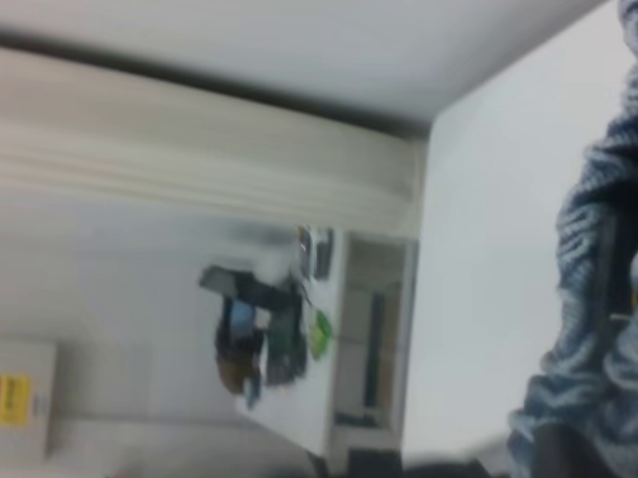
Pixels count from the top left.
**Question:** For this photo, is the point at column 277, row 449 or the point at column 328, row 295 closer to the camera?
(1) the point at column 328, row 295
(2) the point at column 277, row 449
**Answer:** 1

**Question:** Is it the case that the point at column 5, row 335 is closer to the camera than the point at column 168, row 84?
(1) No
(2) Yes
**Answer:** 1

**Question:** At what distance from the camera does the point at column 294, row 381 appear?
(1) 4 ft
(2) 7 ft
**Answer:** 2

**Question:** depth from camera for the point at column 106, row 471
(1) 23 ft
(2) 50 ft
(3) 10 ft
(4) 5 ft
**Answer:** 3

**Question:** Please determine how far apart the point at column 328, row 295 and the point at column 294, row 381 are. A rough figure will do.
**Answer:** 1 ft

